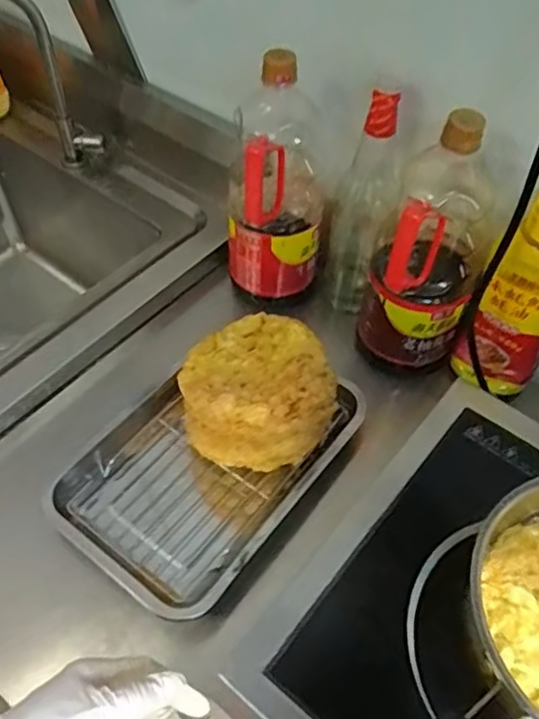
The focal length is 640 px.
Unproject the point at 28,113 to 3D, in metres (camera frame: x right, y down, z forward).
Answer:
(-0.407, -0.414, 1.080)

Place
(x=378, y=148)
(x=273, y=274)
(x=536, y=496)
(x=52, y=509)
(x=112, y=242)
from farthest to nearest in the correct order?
1. (x=112, y=242)
2. (x=273, y=274)
3. (x=378, y=148)
4. (x=52, y=509)
5. (x=536, y=496)

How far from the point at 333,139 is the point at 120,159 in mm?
442

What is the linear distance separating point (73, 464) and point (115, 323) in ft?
0.646

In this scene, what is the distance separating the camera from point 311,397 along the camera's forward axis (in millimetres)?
585

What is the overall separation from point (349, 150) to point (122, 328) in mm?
338

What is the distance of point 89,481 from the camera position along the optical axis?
2.122ft

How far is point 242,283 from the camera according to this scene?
2.692 feet

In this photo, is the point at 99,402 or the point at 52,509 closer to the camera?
the point at 52,509

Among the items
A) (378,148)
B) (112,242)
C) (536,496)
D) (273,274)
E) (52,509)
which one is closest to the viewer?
(536,496)

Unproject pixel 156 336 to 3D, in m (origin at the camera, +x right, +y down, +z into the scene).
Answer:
(-0.150, -0.030, 0.844)

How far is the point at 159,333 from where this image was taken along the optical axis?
852 mm

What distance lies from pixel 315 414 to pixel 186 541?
18.6cm

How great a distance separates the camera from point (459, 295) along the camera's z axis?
670 mm

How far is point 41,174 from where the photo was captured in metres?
1.174

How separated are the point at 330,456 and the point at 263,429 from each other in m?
0.092

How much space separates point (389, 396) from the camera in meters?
0.771

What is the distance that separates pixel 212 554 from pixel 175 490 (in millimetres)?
78

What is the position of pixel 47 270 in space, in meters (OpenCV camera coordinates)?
(-0.424, -0.170, 1.220)

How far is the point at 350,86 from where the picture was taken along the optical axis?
0.686 m

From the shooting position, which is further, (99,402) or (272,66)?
(99,402)

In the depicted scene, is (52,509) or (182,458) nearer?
(52,509)

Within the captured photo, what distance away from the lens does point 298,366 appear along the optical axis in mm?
612
